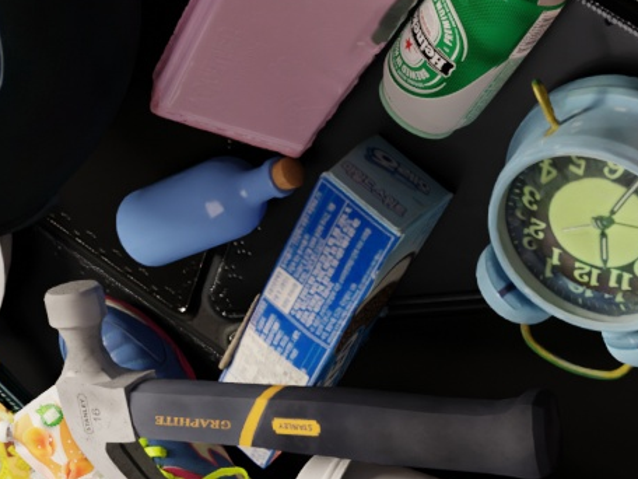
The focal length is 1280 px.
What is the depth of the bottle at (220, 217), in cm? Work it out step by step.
Edge pixels: (118, 238), (303, 170)
Physical span: about 11.3 cm
Apparent span = sqrt((303 - 118)^2 + (238 - 170)^2) = 197 px
Distance from the camera = focal length * physical span / apparent span = 1280 * 11.3 / 197 = 73.4 cm
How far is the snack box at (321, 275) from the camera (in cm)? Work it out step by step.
Edge pixels: (386, 141), (239, 383)
Physical span: about 16.3 cm
Apparent span = sqrt((386 - 239)^2 + (383 - 141)^2) = 283 px
Distance from the camera = focal length * physical span / apparent span = 1280 * 16.3 / 283 = 73.7 cm
